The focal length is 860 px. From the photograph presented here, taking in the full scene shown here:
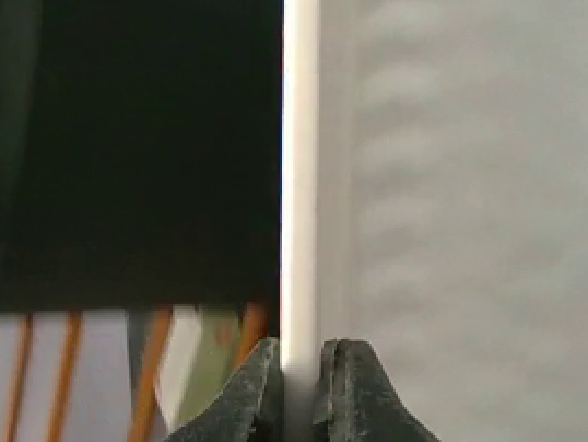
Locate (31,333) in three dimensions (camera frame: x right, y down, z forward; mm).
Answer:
(-210, 91, 704)

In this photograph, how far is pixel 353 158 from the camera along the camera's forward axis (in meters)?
0.198

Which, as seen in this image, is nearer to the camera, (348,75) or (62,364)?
(348,75)

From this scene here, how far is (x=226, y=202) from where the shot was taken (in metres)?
0.331

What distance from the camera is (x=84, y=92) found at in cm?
29.0

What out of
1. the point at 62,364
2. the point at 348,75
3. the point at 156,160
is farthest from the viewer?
the point at 62,364

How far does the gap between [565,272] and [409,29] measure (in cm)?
7.1

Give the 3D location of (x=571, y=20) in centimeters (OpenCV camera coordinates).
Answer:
(6.7, -4.8, 20.5)

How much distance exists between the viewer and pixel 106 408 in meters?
0.941

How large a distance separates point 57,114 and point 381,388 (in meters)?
0.204

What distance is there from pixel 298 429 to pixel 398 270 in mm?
95

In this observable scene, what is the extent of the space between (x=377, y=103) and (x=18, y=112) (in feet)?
0.437

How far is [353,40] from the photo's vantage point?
0.197 meters

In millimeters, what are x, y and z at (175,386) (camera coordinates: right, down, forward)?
(-95, 134, 703)

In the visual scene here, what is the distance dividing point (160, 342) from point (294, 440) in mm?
703

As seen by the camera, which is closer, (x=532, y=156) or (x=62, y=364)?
(x=532, y=156)

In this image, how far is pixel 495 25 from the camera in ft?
0.668

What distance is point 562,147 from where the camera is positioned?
0.208 meters

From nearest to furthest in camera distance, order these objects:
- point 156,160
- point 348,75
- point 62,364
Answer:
point 348,75, point 156,160, point 62,364

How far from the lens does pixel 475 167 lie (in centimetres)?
20.6

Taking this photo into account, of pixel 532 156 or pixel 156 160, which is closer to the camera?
pixel 532 156

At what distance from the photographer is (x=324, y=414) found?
11.5 centimetres

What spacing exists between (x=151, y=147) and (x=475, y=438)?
157 millimetres
